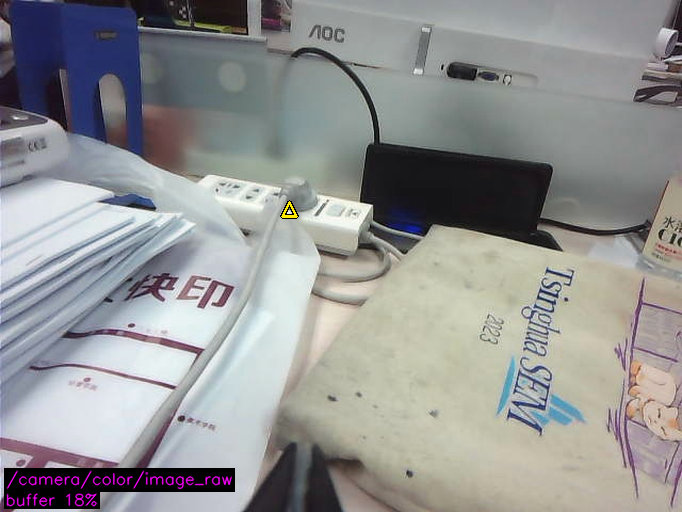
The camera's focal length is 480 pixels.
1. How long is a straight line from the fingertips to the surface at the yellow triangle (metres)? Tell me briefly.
The surface at the yellow triangle lies roughly 0.409m from the fingertips.
